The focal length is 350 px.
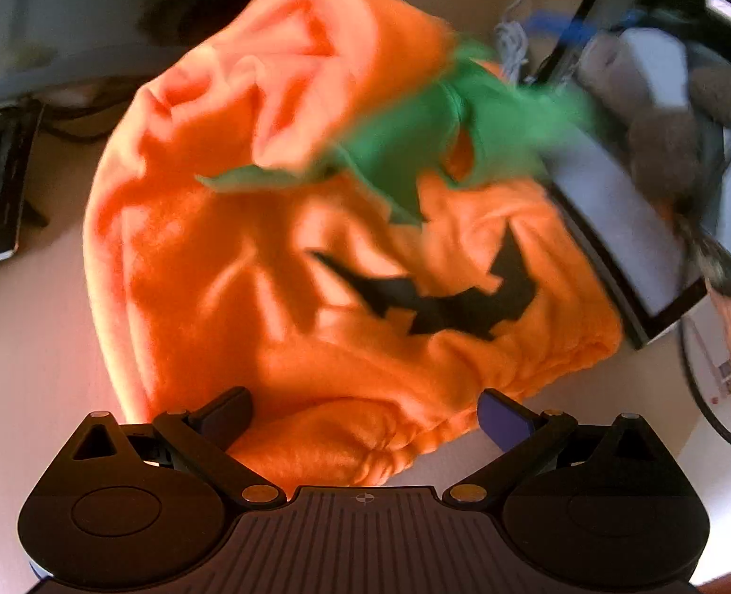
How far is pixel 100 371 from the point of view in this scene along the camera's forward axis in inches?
5.44

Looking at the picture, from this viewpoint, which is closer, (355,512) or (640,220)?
(355,512)

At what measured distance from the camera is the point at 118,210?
132mm

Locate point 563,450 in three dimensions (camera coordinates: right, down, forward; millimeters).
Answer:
(54, 41, 79)

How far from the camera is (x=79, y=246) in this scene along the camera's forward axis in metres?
0.169

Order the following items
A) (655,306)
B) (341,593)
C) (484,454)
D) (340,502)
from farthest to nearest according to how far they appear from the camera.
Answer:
(655,306)
(484,454)
(340,502)
(341,593)

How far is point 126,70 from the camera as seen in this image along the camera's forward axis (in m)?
0.143

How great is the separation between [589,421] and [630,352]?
145 mm

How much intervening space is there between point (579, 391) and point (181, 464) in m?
0.281

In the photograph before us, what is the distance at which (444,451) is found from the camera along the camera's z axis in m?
0.180

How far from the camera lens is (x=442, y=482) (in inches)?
6.61

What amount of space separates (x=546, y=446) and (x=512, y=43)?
0.514 meters

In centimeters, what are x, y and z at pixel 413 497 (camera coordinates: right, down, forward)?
(0.9, 3.8, 5.9)

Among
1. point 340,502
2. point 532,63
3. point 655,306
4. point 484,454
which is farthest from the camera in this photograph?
point 532,63

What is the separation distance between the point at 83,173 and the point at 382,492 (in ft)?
0.982

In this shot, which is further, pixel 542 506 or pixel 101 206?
pixel 101 206

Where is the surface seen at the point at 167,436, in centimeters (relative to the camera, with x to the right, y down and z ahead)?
(-5.1, 3.6, 7.7)

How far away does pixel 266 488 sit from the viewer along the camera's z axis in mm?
62

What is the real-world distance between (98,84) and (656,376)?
27.60 inches

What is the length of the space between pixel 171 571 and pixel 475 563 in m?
0.047

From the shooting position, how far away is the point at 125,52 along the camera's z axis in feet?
0.446

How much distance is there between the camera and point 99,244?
12.7 centimetres

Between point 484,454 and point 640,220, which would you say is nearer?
point 484,454
